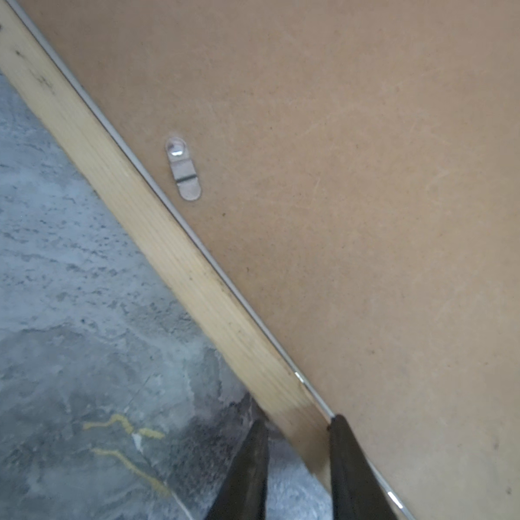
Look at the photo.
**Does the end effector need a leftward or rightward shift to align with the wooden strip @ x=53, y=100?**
left

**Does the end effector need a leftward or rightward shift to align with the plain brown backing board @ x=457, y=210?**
right

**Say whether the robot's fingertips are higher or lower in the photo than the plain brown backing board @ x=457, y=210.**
lower

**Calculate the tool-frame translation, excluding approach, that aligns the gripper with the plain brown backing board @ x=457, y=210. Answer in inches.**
2.7 right, then 2.1 up

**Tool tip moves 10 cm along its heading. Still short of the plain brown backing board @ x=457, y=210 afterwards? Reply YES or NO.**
NO

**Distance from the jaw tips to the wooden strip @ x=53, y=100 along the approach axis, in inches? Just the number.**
2.1

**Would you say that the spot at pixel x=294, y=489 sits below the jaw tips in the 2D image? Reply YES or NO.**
YES

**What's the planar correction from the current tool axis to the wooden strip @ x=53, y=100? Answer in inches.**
3.3 left, then 3.6 up

